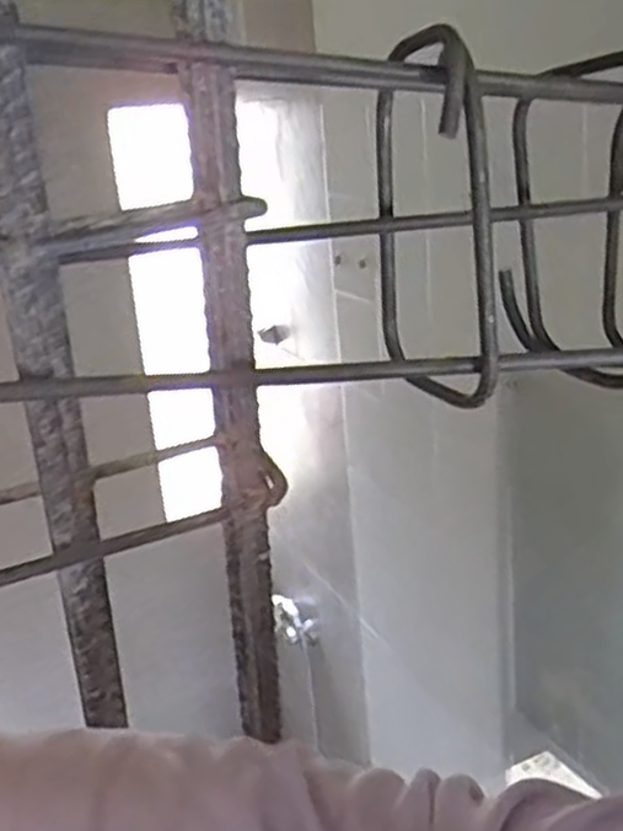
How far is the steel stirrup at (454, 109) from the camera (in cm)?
41.9
